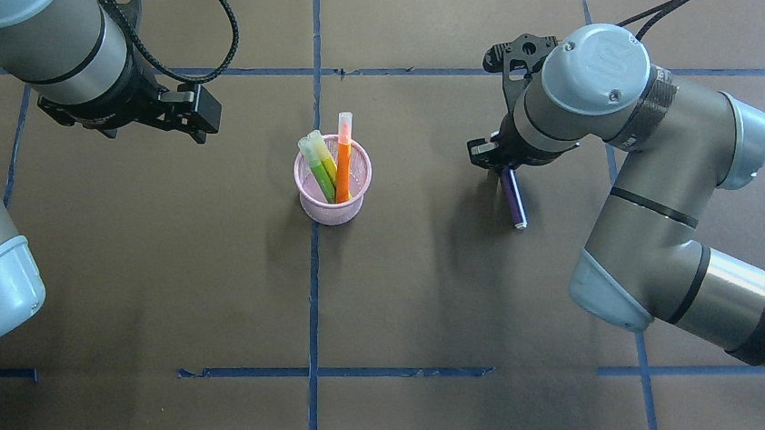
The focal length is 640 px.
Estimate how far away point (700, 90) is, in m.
0.540
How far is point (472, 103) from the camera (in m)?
0.885
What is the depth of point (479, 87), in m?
0.893
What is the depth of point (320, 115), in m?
0.868
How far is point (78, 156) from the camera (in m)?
0.852
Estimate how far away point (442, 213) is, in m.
0.825
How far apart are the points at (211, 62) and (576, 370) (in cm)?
62.0
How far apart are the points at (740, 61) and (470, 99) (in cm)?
39.4
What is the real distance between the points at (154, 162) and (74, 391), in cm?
29.3
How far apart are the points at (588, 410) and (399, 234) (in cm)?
29.9
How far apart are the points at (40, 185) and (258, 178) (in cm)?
28.4
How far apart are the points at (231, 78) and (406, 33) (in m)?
0.261
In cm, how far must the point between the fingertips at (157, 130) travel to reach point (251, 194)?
22.5
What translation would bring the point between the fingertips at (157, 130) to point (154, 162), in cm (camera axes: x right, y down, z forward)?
-6.3, 3.7, 21.7
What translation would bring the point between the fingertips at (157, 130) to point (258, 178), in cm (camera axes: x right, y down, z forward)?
7.7, 5.8, 20.9
